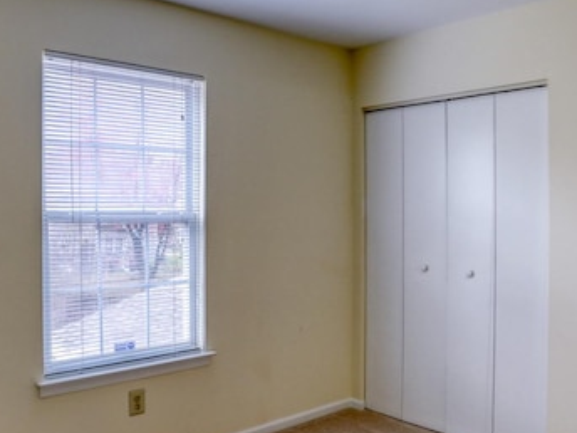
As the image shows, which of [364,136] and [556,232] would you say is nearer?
[556,232]

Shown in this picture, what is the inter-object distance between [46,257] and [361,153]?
2161mm

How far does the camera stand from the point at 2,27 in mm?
2272

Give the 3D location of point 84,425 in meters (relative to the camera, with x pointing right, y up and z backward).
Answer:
(-0.95, -0.97, -2.53)

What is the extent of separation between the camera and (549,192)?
298 centimetres

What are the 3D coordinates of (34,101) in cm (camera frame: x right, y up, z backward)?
(-111, 50, -236)

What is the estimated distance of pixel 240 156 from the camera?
10.3ft

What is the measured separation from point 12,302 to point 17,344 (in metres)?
0.18

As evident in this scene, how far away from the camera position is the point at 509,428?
3.14 m

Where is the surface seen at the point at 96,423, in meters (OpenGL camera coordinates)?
(-0.90, -0.97, -2.57)

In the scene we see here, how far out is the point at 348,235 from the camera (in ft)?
12.5

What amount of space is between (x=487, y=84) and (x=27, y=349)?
2664 millimetres

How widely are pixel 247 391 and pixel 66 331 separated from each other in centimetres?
115

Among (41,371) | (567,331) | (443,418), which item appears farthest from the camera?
(443,418)

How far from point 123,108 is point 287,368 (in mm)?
1813

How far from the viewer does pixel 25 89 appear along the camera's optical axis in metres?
2.34

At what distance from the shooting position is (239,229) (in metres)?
3.15

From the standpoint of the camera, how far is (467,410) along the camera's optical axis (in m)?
3.31

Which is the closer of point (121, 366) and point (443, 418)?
point (121, 366)

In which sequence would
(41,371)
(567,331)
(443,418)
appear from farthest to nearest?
(443,418)
(567,331)
(41,371)

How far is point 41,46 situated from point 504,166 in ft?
7.91

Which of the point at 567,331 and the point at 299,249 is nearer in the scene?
the point at 567,331

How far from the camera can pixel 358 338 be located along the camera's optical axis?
3.84 meters
